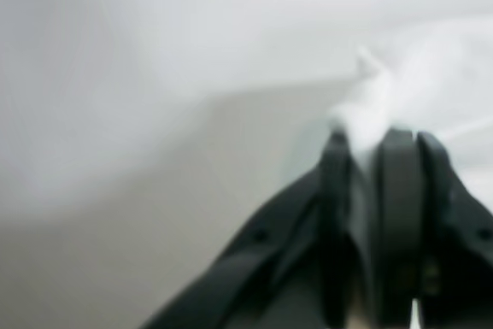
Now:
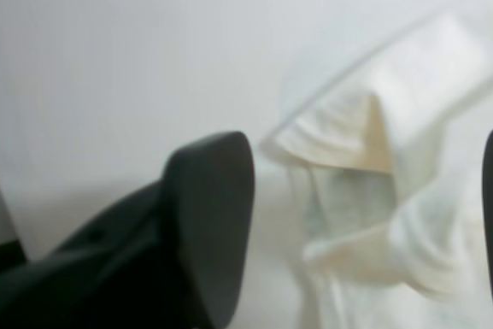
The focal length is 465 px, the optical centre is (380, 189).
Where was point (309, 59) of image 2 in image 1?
hidden
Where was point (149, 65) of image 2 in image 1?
[97, 197]
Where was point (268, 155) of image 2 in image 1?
hidden
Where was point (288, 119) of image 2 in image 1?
hidden
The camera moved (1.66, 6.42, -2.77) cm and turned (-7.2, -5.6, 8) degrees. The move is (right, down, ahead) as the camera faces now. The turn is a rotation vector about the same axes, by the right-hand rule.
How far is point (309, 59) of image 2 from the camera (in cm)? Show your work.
Same point in image 1: hidden, so can't triangulate
Estimated depth ~ 23.8 cm
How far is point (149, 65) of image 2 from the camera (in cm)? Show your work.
Same point in image 1: (97, 197)
Lens distortion: small
Without the rotation = (97, 197) rotated by (7.2, 5.6, -8) degrees = (155, 174)
Disparity in y = 174 - 65 = 109 px
Pixels from centre = 174 - 189 = -15 px
Depth = (focal length * move down - pixels from centre * move ahead) / disparity = (465 * 6.42 - (-15) * (-2.77)) / 109 = (2985.3 - 41.55) / 109 = 2943.75 / 109 = 27.0 cm
